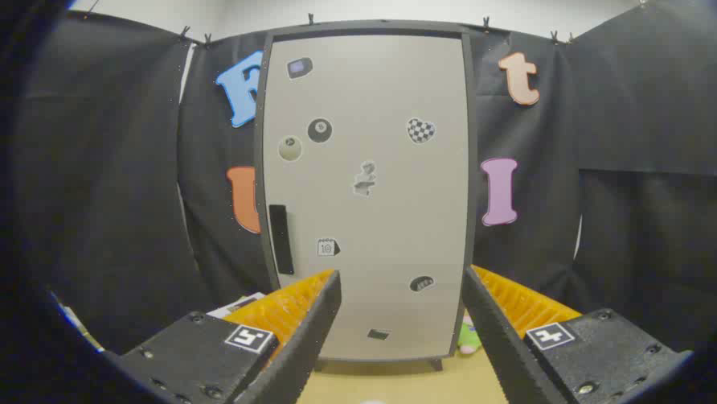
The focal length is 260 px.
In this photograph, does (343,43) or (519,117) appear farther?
(519,117)

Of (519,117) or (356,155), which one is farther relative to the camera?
(519,117)

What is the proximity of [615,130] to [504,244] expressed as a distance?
73.5 centimetres

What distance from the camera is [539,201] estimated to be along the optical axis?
0.93m

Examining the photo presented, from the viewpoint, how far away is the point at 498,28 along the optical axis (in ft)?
2.71

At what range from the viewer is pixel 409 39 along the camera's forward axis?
0.38 metres

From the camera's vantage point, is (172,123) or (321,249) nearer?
(321,249)

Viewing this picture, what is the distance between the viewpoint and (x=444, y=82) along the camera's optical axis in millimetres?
392

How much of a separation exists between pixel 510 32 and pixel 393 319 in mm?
1362

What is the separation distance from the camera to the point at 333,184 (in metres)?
0.44

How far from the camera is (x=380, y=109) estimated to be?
410 millimetres

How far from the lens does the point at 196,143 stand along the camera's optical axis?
1.00 meters

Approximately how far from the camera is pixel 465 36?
1.222ft

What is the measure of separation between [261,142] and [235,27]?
1248mm

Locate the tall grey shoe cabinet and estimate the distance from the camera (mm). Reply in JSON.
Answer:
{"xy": [366, 191], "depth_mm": 436}

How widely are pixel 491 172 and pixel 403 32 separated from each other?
0.75 meters

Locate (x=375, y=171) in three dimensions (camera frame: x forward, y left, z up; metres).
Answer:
(0.429, -0.028, 0.056)

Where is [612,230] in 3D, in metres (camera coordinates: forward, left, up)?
(0.690, -1.009, -0.174)

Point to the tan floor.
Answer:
(434, 393)
